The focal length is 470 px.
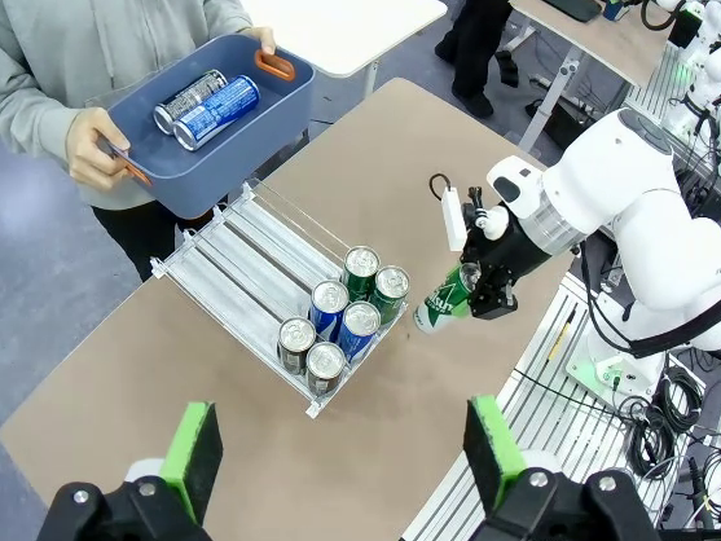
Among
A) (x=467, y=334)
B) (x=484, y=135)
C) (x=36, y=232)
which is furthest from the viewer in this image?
(x=36, y=232)

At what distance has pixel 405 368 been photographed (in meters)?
0.760

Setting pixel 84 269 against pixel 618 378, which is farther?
pixel 84 269

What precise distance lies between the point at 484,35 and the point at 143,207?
1.745m

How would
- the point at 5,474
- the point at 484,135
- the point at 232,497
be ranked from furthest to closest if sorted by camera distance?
the point at 5,474 → the point at 484,135 → the point at 232,497

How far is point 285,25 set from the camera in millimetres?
1184

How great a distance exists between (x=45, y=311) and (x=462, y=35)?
222.9cm

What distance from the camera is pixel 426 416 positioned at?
2.380 ft

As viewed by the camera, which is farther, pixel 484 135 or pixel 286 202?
pixel 484 135

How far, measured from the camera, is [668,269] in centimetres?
40.2

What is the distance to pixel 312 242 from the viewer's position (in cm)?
84.5

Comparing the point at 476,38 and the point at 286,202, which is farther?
the point at 476,38

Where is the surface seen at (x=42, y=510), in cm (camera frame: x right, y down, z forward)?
(-109.9, 84.8, 119.3)

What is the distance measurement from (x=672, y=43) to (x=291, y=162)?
244.9 cm

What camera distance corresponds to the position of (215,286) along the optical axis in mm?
771

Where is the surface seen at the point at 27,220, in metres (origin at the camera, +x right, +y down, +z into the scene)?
(-1.502, -0.220, 1.721)

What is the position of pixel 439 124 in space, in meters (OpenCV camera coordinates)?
(0.188, -0.342, 1.052)

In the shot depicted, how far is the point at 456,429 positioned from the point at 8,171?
92.30 inches

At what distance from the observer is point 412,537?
736mm

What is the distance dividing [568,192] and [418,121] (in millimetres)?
666

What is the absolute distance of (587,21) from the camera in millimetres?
1520

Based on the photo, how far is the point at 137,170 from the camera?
1.750 feet
